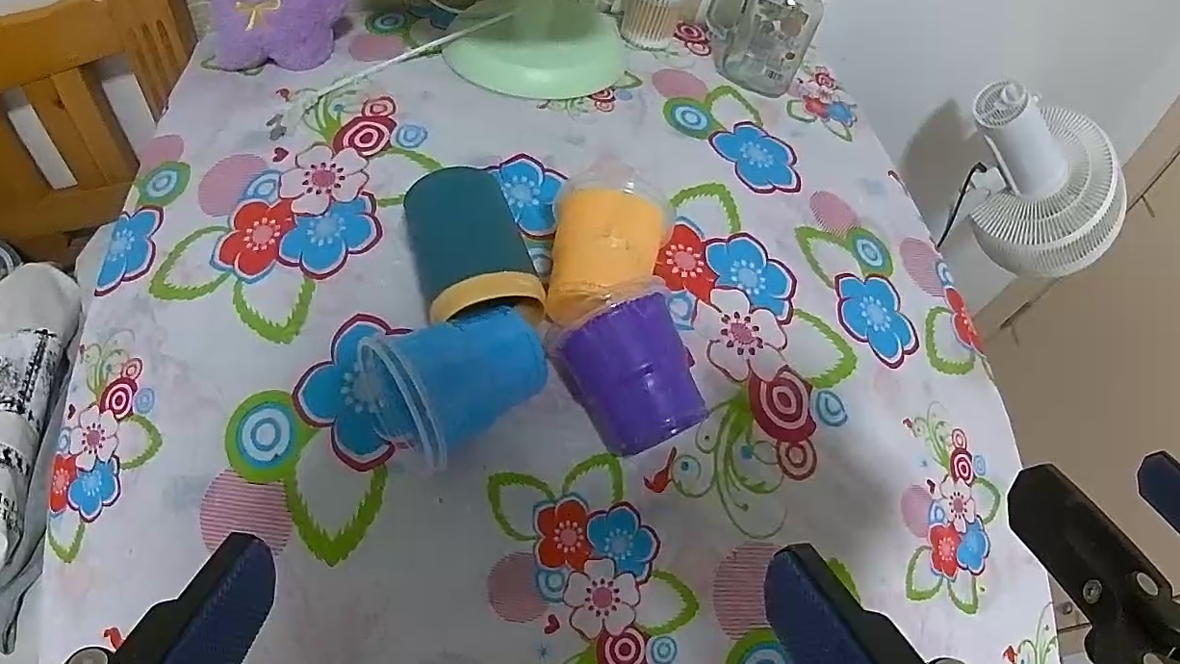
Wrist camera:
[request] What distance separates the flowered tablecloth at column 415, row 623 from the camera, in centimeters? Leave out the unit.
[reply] 28.5
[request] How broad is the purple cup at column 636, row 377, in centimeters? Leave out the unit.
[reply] 6.4
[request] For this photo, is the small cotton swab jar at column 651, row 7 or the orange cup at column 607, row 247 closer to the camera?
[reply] orange cup
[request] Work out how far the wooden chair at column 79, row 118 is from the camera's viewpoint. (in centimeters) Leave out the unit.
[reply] 52.6
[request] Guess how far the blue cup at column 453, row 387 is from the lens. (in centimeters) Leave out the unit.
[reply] 27.9
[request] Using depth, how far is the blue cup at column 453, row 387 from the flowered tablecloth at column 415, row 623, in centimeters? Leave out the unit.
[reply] 12.5
